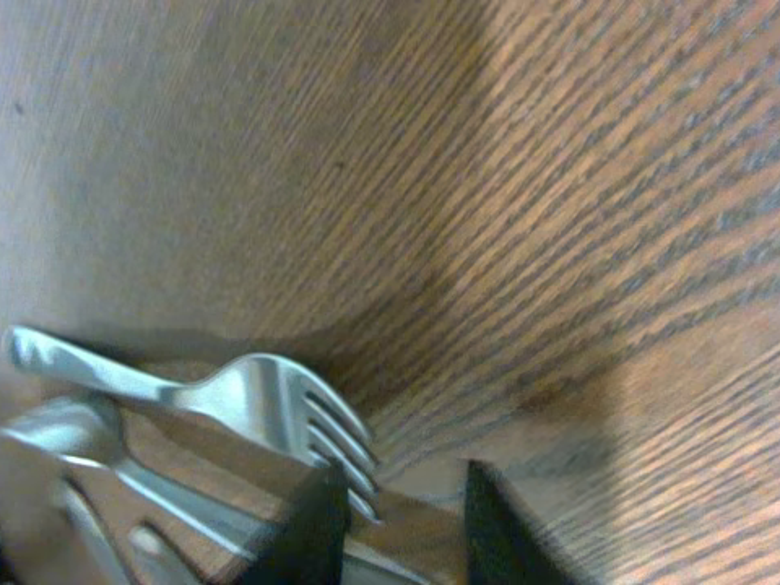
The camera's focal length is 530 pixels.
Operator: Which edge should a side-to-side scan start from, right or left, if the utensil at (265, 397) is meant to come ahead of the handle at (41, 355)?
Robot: right
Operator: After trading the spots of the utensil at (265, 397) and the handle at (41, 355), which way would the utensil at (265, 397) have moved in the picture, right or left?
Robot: left
